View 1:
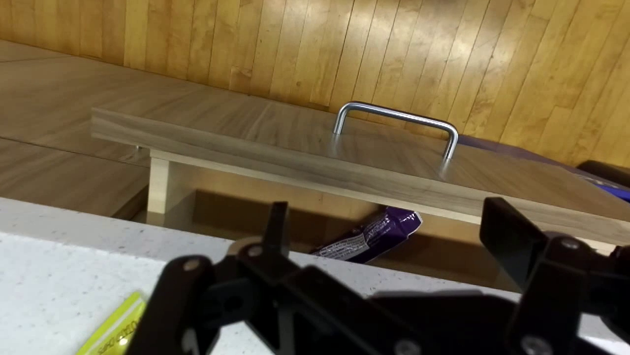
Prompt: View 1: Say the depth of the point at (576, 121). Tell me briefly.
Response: Depth: 41.1 in.

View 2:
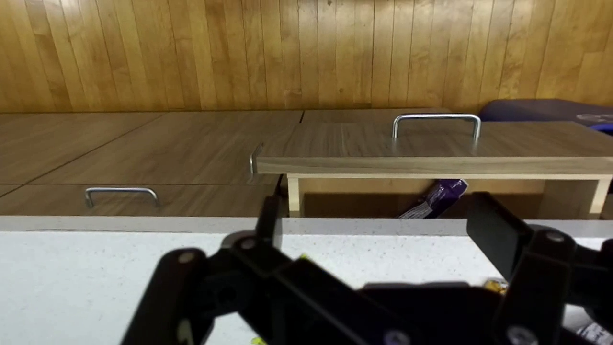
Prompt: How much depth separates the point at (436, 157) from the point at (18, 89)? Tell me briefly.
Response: Roughly 31.9 in farther from the camera.

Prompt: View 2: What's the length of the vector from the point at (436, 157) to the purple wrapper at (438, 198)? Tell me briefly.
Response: Roughly 3.5 in in a straight line.

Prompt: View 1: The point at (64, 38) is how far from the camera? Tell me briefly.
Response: Its depth is about 37.7 in.

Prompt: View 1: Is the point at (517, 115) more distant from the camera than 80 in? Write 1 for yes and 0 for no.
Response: 0

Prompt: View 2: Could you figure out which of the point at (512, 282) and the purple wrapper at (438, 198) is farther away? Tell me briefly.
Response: The purple wrapper at (438, 198) is further away.

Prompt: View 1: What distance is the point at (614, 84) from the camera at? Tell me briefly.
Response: I'd estimate 39.6 in.

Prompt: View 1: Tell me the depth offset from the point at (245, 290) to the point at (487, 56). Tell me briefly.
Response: The point at (487, 56) is 34.4 in farther back.

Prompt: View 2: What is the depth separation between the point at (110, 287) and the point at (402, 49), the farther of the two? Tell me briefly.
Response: by 26.9 in

